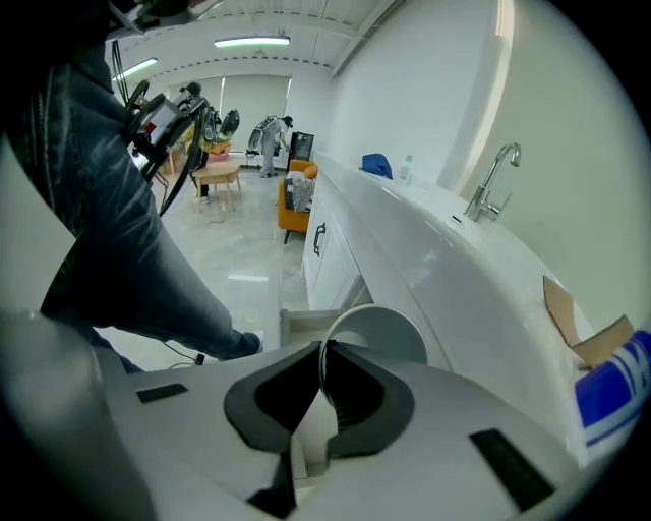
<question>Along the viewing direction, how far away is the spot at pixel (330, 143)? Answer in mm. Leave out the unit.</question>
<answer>2306</answer>
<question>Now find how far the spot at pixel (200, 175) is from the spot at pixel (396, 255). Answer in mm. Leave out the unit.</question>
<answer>2004</answer>
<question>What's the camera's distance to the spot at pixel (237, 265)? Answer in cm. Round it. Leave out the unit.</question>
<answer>107</answer>
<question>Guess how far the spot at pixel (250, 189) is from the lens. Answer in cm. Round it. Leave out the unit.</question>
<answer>218</answer>
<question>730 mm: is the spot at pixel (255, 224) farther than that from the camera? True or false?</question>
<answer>True.</answer>
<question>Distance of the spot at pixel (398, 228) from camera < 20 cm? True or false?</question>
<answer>True.</answer>
